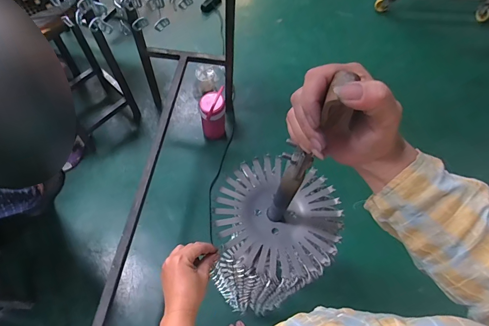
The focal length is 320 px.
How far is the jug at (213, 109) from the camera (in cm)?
139.6
